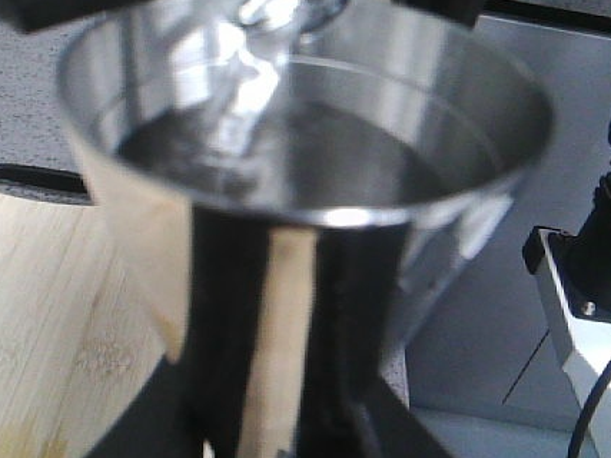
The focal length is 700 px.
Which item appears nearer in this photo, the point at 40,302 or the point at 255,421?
the point at 255,421

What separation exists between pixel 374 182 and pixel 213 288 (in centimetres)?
5.2

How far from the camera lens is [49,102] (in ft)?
1.297

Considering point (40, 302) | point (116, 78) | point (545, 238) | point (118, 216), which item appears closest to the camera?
point (118, 216)

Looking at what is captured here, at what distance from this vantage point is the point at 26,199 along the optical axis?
12.25 inches

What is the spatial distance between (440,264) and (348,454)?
0.029 meters

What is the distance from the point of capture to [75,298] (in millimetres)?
277

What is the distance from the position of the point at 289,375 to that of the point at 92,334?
0.209m

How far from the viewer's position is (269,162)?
0.378 feet

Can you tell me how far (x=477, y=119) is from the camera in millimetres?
99

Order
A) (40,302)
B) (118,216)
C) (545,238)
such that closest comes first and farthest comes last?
(118,216) < (40,302) < (545,238)

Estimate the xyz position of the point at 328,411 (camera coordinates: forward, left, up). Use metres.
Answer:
(0.082, -0.003, -0.021)

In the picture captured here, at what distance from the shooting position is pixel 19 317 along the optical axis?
266 mm

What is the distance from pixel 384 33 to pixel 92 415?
188mm

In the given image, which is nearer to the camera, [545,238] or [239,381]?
[239,381]

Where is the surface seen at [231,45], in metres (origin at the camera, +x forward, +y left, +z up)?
(0.100, 0.011, 0.027)

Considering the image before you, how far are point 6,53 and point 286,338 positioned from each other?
16.37 inches

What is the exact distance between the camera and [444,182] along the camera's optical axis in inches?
4.12

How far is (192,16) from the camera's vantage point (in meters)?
0.093

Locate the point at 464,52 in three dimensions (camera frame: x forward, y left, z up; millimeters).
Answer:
(98, -22, 24)

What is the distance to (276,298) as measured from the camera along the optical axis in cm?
6.5

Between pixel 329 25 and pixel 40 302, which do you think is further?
pixel 40 302
